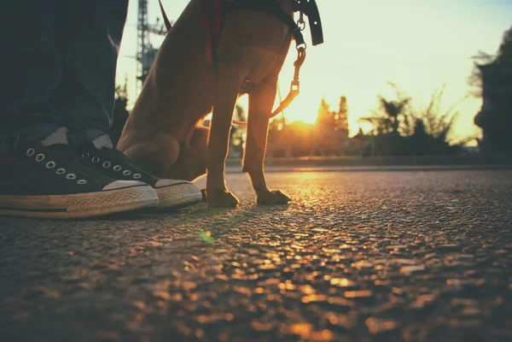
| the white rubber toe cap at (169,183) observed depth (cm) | 81 |
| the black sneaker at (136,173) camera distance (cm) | 81 |
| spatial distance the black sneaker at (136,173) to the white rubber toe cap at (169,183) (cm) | 5 |
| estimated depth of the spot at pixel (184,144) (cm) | 103 |
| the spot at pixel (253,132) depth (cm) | 102 |
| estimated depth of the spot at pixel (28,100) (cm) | 74 |
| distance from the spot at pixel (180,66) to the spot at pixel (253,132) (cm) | 19 |
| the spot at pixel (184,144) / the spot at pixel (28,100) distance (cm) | 35 |
